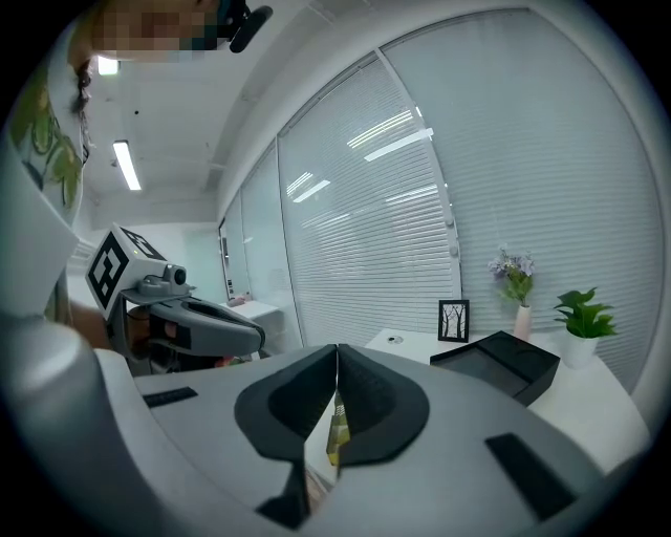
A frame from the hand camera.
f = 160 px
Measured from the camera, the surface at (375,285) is 77.4 centimetres away.
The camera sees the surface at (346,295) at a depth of 90.5 centimetres.
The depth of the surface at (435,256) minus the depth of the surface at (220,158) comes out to -186.1 centimetres.
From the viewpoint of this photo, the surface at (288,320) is 138.5 centimetres away.
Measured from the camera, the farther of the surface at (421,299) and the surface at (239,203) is the surface at (239,203).
